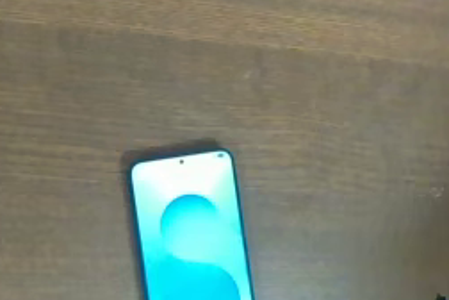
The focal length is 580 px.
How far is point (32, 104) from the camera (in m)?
0.390
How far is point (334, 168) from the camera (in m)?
0.440
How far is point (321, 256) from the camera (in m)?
0.430
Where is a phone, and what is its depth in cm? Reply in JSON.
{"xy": [182, 186], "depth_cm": 39.7}
